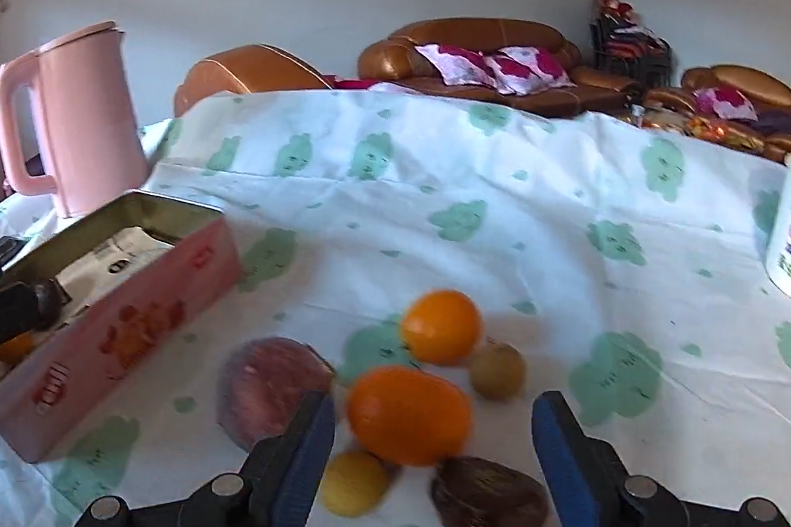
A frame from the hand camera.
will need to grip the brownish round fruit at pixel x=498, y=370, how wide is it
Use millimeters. 25
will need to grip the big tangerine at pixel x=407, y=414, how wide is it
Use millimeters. 47
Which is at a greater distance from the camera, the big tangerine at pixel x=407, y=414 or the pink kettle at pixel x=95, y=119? pink kettle
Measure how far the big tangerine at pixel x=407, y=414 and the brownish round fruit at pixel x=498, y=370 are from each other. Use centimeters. 5.6
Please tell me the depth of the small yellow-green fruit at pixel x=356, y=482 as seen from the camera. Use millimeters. 143
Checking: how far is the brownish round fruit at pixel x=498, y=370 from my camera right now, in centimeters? 18.9
